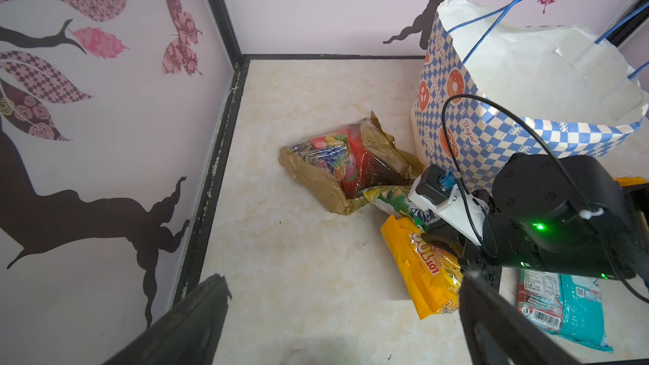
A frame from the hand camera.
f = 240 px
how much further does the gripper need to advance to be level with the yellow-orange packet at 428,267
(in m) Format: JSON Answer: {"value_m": 0.172}
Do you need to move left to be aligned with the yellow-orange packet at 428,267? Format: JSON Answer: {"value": false}
